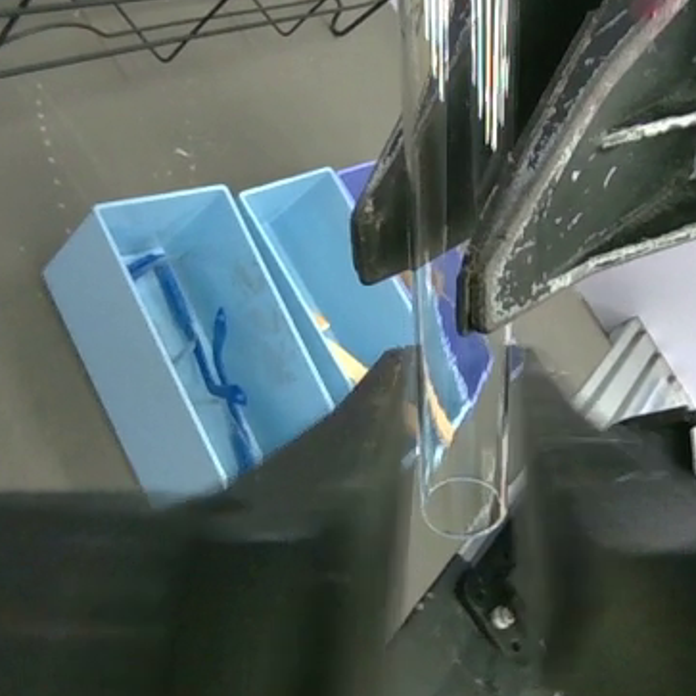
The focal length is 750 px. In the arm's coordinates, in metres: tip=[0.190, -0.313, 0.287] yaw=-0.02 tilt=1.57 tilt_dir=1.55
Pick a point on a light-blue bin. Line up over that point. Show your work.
Light-blue bin: at (171, 424)
Where the gripper would land: (3, 624)
Error right in the picture ≈ 0.025 m
Error up in the picture ≈ 0.079 m
Picture right, in the arm's axes = (cos(yaw), sin(yaw)) = (cos(-0.02), sin(-0.02)) = (1.000, -0.020)
Picture up, in the arm's axes = (-sin(yaw), cos(yaw)) = (0.020, 1.000)
Move = error right · picture right + error up · picture up = 0.025 · (1.000, -0.020) + 0.079 · (0.020, 1.000) = (0.027, 0.079) m
New position = tip + move = (0.190, -0.313) + (0.027, 0.079) = (0.217, -0.234) m
Distance to move = √(0.027² + 0.079²) = 0.083 m
Already lined up (within 0.02 m)? 0.083 ≥ 0.02, so no
